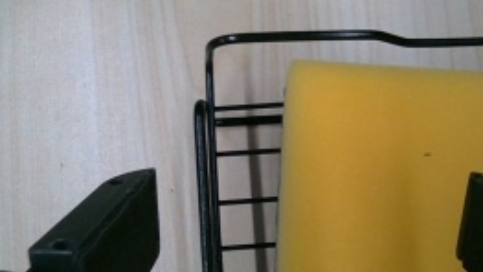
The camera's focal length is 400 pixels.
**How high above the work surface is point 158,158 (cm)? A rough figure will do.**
It's 0 centimeters up.

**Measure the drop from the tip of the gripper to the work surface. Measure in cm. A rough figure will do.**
The tips are 8 centimeters up.

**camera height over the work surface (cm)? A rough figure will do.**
It's 19 centimeters up.

